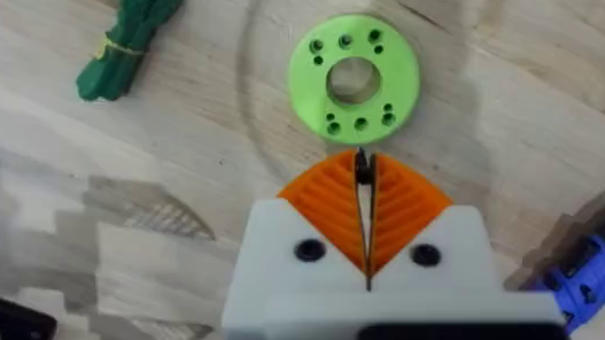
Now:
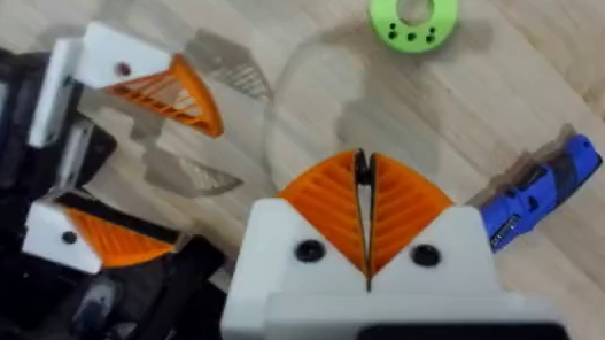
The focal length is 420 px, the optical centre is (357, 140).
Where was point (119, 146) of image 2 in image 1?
[60, 322]
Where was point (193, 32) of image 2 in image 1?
[85, 182]
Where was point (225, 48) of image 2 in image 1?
[131, 190]
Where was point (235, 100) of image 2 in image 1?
[168, 244]
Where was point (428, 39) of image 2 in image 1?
[386, 119]
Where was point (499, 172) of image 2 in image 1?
[533, 247]
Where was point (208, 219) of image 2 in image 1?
out of view
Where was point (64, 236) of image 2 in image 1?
out of view
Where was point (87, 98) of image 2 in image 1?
[0, 282]
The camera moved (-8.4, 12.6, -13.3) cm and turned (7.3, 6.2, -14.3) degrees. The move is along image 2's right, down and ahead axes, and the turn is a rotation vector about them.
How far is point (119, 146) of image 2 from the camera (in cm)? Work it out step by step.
Same point in image 1: (60, 322)
Lens distortion: small
Corrected for the turn = (60, 322) rotated by (-7.3, -6.2, 14.3) degrees = (-85, 311)
Parallax in x = -85 − 119 = -204 px
Pixels from centre = -85 − 357 = -442 px
Depth = (focal length × move right − pixels from centre × move ahead) ÷ parallax = (420 × (-8.4) − (-442) × (-13.3)) ÷ (-204) = (-3528 − 5878.6) ÷ (-204) = -9406.6 ÷ (-204) = 46.1 cm
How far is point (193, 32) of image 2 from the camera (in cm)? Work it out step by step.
Same point in image 1: (85, 182)
Lens distortion: small
Corrected for the turn = (85, 182) rotated by (-7.3, -6.2, 14.3) degrees = (3, 160)
Parallax in x = 3 − 193 = -190 px
Pixels from centre = 3 − 357 = -354 px
Depth = (focal length × move right − pixels from centre × move ahead) ÷ parallax = (420 × (-8.4) − (-354) × (-13.3)) ÷ (-190) = (-3528 − 4708.2) ÷ (-190) = -8236.2 ÷ (-190) = 43.3 cm
